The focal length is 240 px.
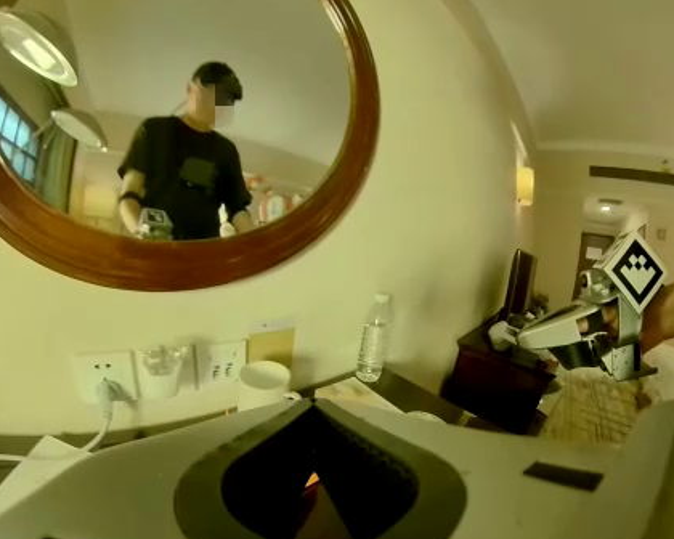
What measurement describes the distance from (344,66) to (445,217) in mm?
616

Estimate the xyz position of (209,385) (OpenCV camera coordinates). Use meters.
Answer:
(-0.219, 0.204, 0.363)

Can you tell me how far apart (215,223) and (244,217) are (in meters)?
0.05

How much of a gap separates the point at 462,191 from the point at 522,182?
1.54m

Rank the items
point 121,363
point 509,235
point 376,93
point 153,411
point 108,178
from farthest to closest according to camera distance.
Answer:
point 509,235 > point 376,93 > point 153,411 > point 121,363 > point 108,178

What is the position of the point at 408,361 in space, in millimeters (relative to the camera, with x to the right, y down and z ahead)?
(263, 332, 840)

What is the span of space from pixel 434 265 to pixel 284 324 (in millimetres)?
612

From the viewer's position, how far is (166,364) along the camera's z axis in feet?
0.88

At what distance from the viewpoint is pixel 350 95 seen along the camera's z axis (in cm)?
48.7

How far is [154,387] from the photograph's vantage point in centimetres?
25.5

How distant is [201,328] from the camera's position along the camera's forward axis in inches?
13.74

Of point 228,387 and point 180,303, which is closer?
point 180,303

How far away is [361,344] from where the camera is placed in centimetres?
62.9

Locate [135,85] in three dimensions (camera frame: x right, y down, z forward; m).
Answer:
(-0.277, -0.268, 0.229)

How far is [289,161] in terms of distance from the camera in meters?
0.41

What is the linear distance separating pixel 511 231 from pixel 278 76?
6.914 ft

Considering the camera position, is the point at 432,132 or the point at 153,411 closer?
the point at 153,411

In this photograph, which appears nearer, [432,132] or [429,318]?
[432,132]

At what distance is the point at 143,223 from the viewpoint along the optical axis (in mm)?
267

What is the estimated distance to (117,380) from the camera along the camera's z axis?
257 mm

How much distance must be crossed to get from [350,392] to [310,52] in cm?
71.6

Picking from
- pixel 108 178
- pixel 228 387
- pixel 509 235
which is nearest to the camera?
pixel 108 178

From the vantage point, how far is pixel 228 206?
13.60 inches
